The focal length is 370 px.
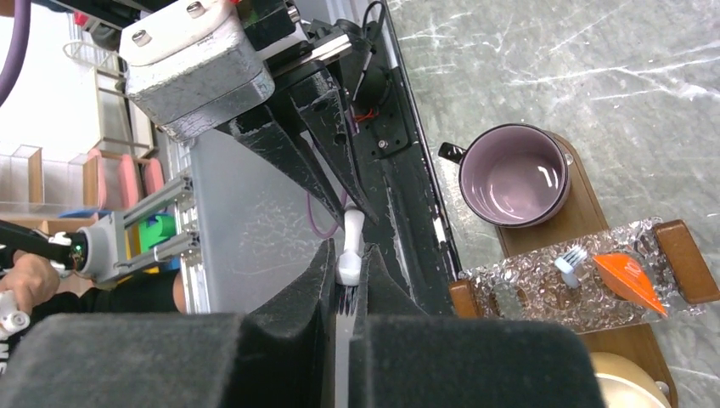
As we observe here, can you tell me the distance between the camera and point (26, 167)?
6.345 ft

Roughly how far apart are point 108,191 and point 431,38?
2.290 meters

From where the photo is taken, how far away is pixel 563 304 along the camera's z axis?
1.021 ft

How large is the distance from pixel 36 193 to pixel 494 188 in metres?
2.410

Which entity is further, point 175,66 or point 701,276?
point 701,276

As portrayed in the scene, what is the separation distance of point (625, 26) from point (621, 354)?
1.055 feet

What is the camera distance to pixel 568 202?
36.6cm

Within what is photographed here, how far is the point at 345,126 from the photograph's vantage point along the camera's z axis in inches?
7.92

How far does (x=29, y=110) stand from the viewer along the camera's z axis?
6.734 ft

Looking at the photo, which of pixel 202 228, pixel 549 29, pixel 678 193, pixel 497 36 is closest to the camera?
pixel 678 193

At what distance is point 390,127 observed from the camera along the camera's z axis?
50.8 centimetres

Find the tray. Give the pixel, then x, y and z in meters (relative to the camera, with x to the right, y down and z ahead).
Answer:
(595,217), at (0.221, 0.014, 0.353)

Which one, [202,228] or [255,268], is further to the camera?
[202,228]

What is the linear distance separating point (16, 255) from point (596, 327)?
1.080m

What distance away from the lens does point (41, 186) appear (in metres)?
1.939

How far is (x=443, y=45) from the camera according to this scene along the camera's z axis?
1.577 feet

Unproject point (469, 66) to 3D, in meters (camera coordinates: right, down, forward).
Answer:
(0.129, -0.169, 0.459)

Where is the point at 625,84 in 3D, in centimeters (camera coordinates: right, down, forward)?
(26.1, -11.9, 36.8)
